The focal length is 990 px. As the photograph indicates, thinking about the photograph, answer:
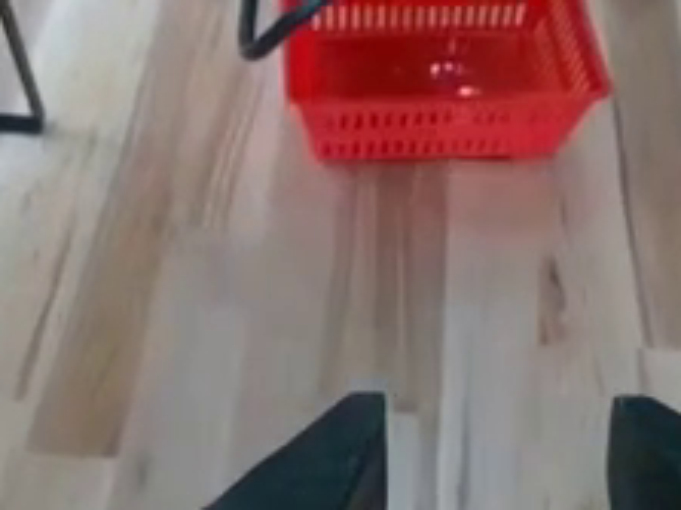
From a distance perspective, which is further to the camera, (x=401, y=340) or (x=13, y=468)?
(x=401, y=340)

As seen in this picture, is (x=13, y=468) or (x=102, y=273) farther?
(x=102, y=273)

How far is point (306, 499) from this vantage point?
78mm

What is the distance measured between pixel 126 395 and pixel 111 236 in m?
0.084

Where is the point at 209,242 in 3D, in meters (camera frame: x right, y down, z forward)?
(-0.061, -0.006, 0.477)

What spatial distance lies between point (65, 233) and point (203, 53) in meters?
0.132

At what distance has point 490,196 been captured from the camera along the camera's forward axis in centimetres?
49.7

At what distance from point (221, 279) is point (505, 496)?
163 millimetres

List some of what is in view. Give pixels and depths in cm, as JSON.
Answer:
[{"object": "red basket", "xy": [447, 53], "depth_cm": 54.4}]

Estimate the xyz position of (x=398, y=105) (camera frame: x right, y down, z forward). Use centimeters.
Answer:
(2.9, -7.3, 48.2)

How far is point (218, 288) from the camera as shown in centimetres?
46.3

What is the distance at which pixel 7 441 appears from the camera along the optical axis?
420 millimetres

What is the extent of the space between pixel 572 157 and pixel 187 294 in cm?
21.0

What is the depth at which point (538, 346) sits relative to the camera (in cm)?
44.9

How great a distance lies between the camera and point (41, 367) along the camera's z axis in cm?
43.8

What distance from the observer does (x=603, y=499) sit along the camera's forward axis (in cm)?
40.8

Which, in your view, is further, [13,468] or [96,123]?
[96,123]

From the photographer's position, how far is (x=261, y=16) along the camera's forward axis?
22.17 inches
